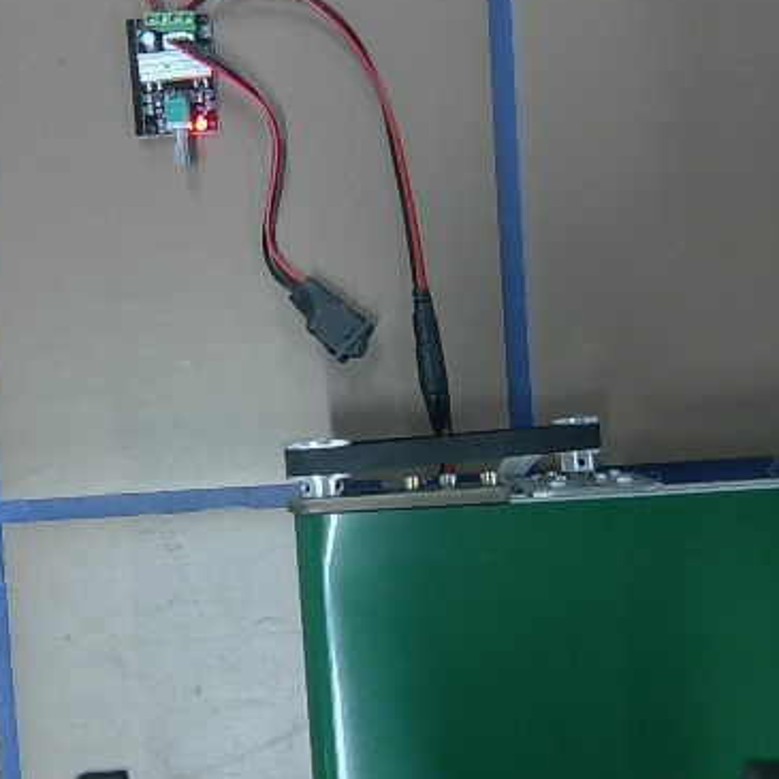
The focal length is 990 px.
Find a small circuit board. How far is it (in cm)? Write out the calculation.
Position in the image: (176, 99)
Edges: (167, 14), (178, 135)
Apparent size = sqrt((178 - 167)^2 + (135 - 14)^2) = 121 px
True size ≈ 5.0 cm
Depth = focal length * true size / apparent size = 990 * 5.0 / 121 = 40.9 cm
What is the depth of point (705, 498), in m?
0.354
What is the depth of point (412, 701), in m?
0.363
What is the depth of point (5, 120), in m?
0.431
